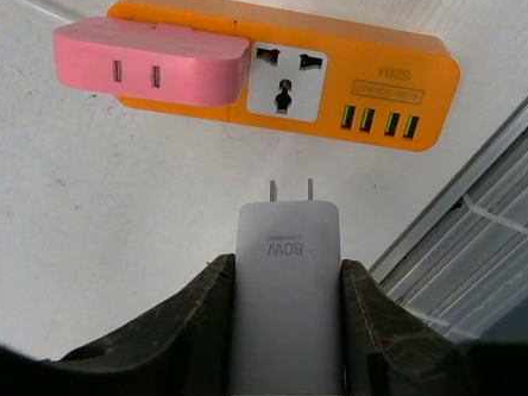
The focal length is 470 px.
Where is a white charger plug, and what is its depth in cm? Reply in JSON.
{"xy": [288, 308], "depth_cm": 12.6}
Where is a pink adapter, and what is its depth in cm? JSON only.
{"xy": [151, 61], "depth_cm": 15.3}
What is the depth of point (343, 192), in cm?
29.0
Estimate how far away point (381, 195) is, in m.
0.291
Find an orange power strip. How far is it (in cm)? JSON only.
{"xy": [395, 52], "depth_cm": 20.6}
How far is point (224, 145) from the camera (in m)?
0.271
